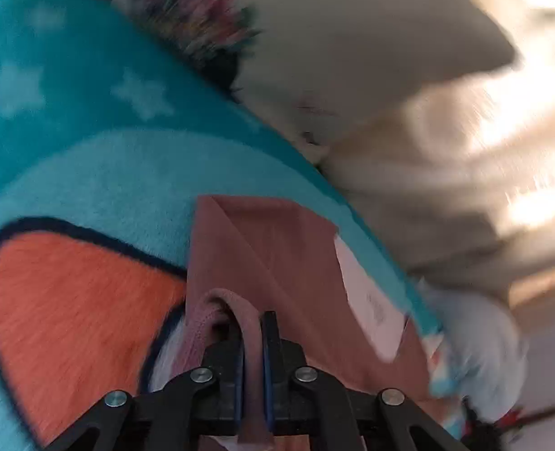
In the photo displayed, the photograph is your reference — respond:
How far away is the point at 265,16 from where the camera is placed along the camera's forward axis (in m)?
0.159

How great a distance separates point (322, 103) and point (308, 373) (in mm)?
230

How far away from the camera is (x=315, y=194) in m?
0.298

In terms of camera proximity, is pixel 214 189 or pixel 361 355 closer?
pixel 214 189

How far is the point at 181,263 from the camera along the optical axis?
0.156m

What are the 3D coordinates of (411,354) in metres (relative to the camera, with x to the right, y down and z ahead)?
(0.182, 0.165, 0.308)

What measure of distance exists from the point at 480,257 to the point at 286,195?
1.300ft

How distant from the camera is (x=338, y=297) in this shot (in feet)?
0.785

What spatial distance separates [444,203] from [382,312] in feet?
0.534

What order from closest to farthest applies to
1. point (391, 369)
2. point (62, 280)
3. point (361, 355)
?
point (62, 280)
point (361, 355)
point (391, 369)

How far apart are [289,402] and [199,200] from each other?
0.137 meters

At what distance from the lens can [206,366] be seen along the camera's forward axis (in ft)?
0.241

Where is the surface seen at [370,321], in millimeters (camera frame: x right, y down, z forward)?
(98, 97, 266)

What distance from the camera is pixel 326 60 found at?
0.186m

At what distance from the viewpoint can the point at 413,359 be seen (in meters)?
0.306

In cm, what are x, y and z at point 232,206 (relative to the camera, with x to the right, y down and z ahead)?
(-3.0, -1.3, 18.5)

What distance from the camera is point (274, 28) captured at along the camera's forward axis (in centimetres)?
16.7

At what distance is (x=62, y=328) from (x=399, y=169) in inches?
13.56

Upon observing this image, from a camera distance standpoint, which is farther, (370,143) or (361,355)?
(370,143)

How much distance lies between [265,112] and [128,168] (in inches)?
6.43

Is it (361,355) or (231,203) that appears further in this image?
(361,355)

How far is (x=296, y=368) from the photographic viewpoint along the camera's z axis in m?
0.077

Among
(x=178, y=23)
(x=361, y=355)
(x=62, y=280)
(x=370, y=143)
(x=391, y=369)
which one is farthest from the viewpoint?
(x=370, y=143)
